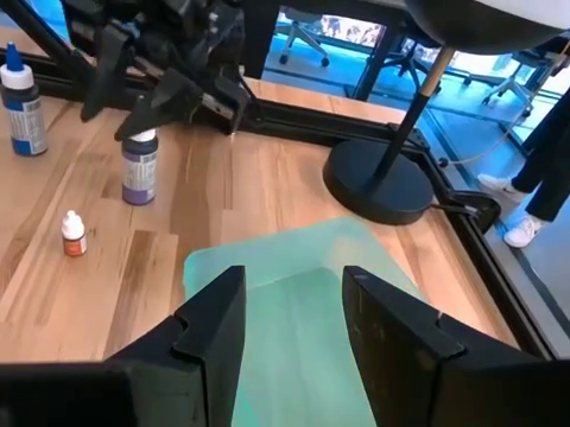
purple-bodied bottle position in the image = (139, 166)
